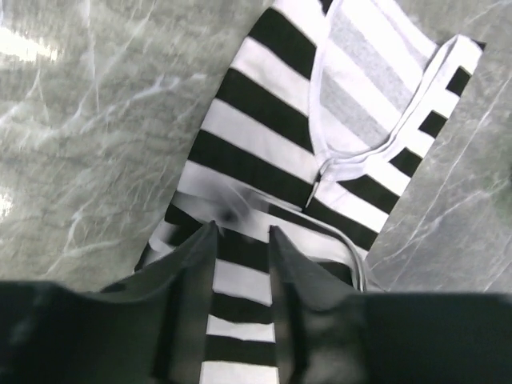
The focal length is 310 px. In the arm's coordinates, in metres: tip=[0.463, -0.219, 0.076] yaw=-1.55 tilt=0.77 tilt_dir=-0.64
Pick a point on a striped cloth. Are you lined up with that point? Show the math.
Striped cloth: at (334, 100)
Spot straight below the gripper: (204, 201)
Error right in the image ~ 0.103 m
Error up in the image ~ 0.059 m
Image right, in the arm's axes = (cos(yaw), sin(yaw)) = (cos(-1.55), sin(-1.55)) = (0.021, -1.000)
Image up, in the arm's axes = (-sin(yaw), cos(yaw)) = (1.000, 0.021)
Move = error right * image right + error up * image up = 0.103 * (0.021, -1.000) + 0.059 * (1.000, 0.021) = (0.061, -0.102) m
Target = tip + move = (0.463, -0.219) + (0.061, -0.102) = (0.524, -0.321) m
Distance to move = sqrt(0.061**2 + (-0.102)**2) = 0.119 m
Lined up (within 0.02 m)? 0.119 >= 0.02, so no
